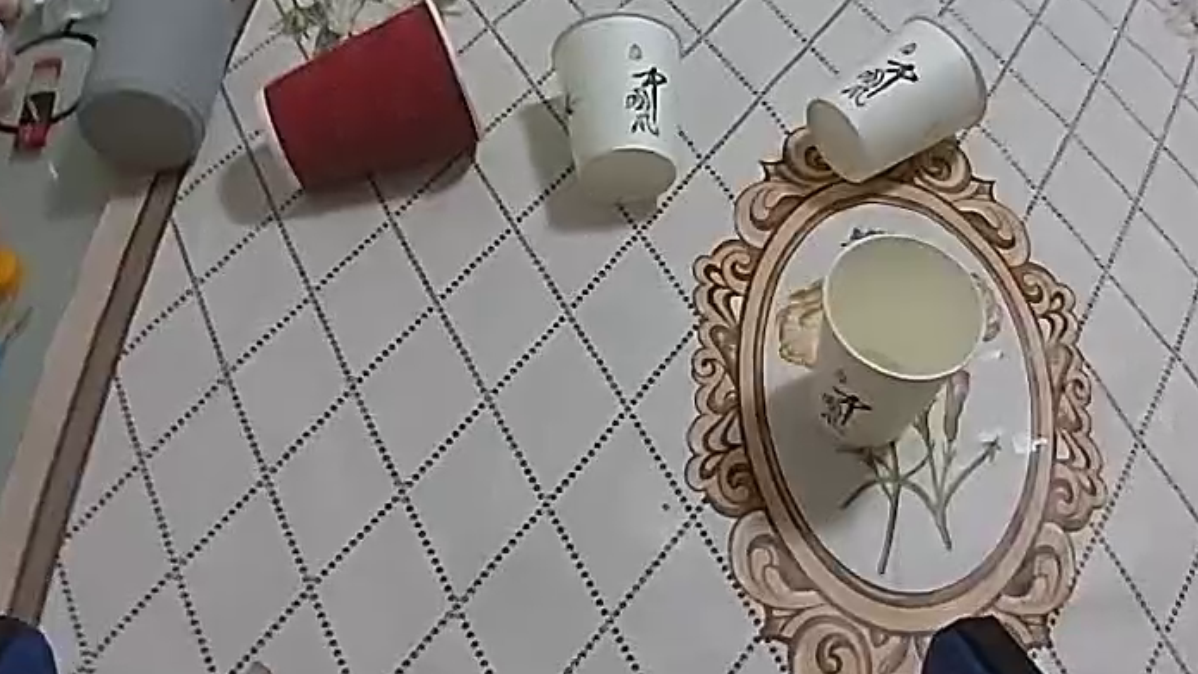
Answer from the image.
<question>From the camera's view, which of the two is not the leftmost: the white paper cup @ <612, 66> or the red cup @ <383, 97>?</question>
<answer>The white paper cup</answer>
<question>Pulling the red cup @ <383, 97> to centre it in the picture: is the trailing edge its right or left side?</question>
<answer>Left</answer>
